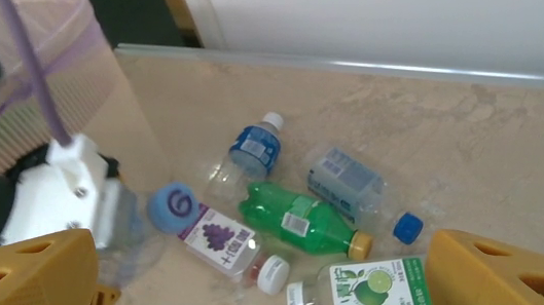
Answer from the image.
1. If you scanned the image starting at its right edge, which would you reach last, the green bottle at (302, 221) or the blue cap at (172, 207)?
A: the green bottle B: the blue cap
B
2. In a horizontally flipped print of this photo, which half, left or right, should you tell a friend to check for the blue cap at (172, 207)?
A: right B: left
A
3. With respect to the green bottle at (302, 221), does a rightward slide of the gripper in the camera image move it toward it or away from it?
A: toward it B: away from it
A
